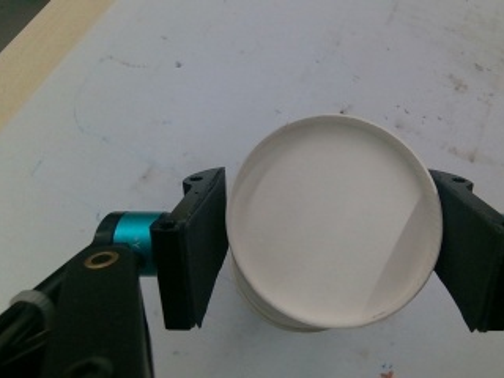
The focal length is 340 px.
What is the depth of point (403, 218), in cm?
8.4
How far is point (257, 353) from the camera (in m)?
0.243
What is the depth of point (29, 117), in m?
0.287
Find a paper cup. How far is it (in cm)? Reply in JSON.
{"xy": [333, 216], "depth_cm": 8.3}
